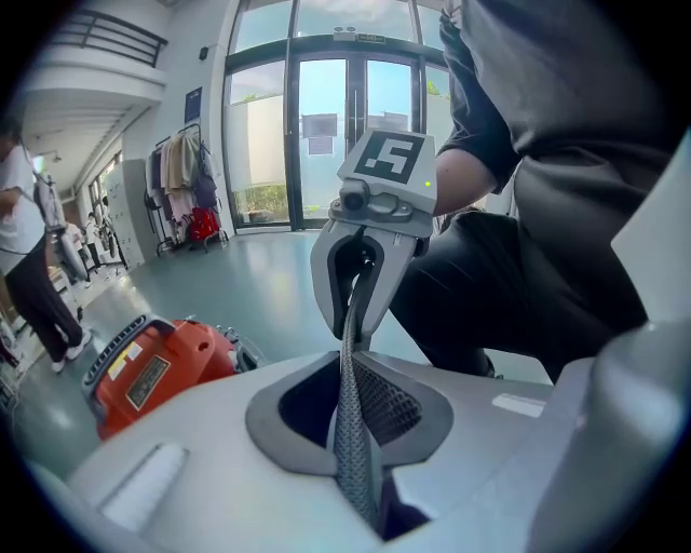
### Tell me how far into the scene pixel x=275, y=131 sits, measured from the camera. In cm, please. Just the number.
132.2

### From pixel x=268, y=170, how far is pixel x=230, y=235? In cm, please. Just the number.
89.2

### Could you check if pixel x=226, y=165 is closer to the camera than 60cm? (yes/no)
no

